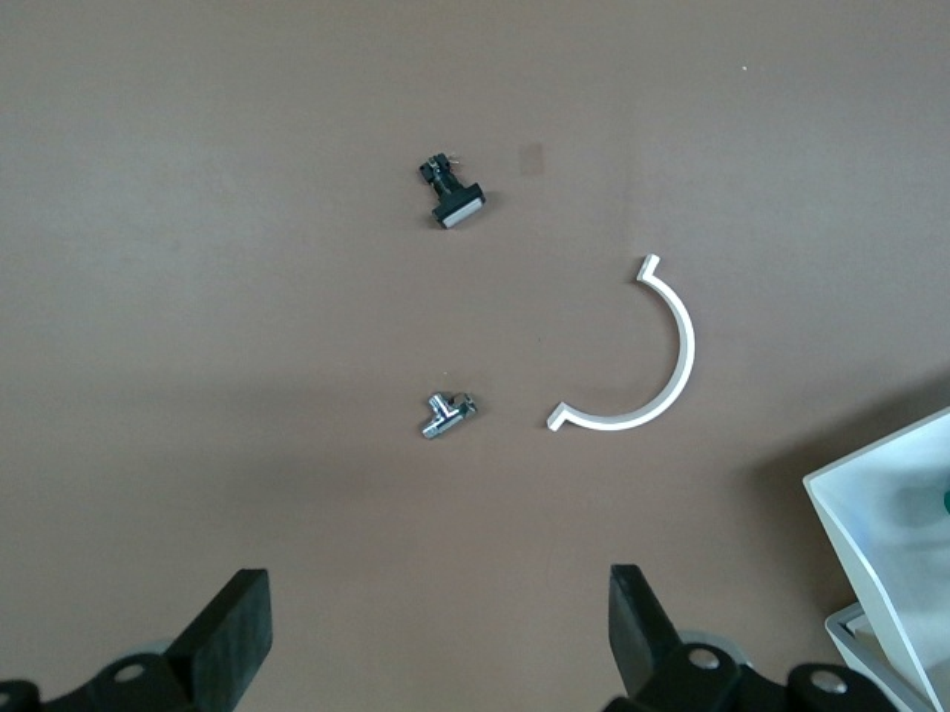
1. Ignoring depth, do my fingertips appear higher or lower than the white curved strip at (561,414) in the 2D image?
Lower.
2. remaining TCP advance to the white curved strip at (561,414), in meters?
About 0.399 meters.
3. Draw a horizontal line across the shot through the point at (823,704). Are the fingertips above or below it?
Above.
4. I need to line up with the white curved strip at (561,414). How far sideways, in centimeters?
Right by 9.0 centimeters.
